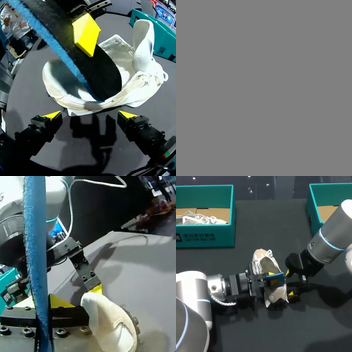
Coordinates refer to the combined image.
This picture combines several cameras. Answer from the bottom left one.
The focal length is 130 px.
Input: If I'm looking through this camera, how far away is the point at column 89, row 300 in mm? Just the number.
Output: 114
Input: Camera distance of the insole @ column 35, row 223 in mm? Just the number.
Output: 57
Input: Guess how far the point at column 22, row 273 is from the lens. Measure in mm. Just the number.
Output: 177
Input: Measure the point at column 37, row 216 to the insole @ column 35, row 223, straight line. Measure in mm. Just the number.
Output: 4
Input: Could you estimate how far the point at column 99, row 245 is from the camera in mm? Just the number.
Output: 773
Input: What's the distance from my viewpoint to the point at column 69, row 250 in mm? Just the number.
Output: 171
